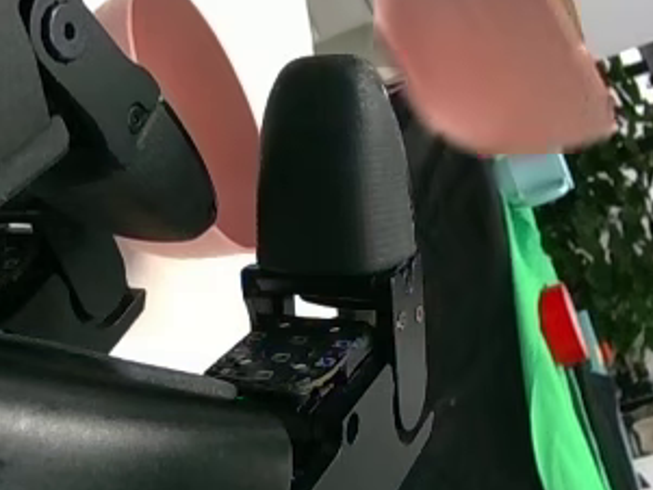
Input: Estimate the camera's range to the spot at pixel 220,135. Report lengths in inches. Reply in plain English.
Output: Looking through the camera, the spot at pixel 220,135 is about 16 inches away.
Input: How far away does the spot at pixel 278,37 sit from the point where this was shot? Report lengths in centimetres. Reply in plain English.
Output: Along the camera's viewing axis, the spot at pixel 278,37 is 73 centimetres out.
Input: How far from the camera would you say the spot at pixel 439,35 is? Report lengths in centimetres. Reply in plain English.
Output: The spot at pixel 439,35 lies at roughly 32 centimetres from the camera.
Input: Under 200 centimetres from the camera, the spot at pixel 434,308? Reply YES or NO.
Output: YES.
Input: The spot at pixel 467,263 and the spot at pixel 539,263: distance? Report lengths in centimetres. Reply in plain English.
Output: Measured point to point, the spot at pixel 467,263 and the spot at pixel 539,263 are 17 centimetres apart.
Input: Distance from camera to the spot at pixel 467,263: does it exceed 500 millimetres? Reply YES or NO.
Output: YES.
